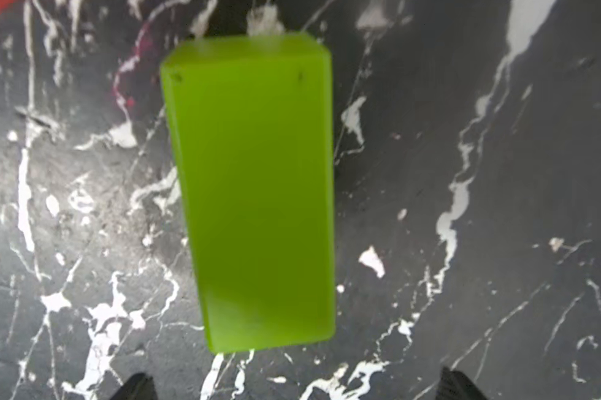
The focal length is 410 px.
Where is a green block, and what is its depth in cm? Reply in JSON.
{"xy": [249, 89], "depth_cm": 7.1}
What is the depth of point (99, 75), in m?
0.097
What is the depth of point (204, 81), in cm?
6.9
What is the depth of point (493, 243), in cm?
12.9
